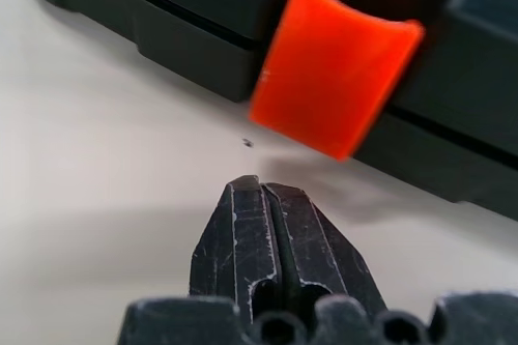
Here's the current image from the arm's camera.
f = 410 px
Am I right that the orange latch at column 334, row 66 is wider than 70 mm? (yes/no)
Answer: no
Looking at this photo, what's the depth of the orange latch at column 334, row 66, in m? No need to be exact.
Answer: The camera is 0.10 m from the orange latch at column 334, row 66.
